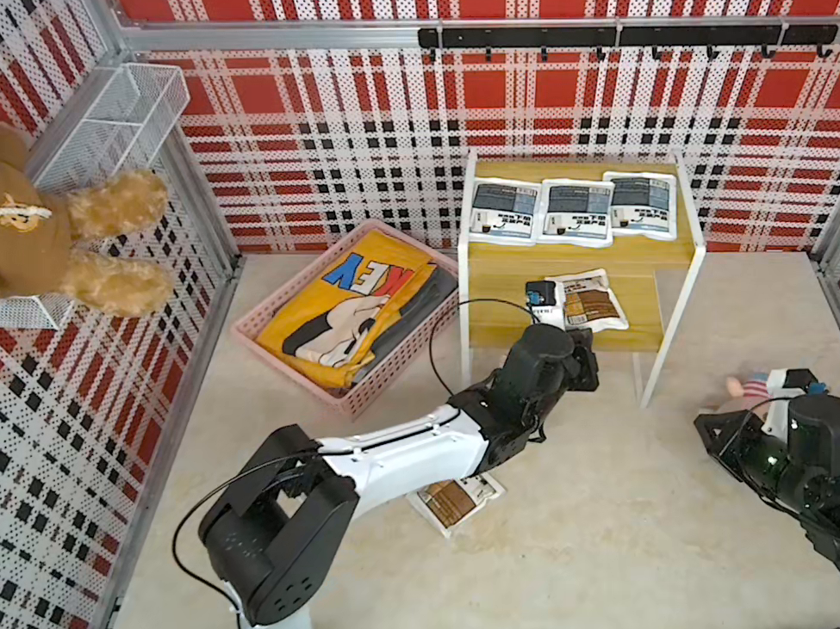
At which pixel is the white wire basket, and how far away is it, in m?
(121, 122), 0.789 m
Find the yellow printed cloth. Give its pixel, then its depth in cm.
(327, 331), 103.2 cm
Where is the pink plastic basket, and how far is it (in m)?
(246, 335), 1.034 m
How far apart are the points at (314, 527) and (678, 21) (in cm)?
84.6
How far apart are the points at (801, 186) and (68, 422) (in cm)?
123.0
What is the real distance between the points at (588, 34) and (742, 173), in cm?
42.5
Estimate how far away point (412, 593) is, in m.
0.836
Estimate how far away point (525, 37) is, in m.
0.925
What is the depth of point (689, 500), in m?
0.928
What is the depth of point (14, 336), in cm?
73.5
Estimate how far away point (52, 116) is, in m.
0.801
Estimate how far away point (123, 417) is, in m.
0.943
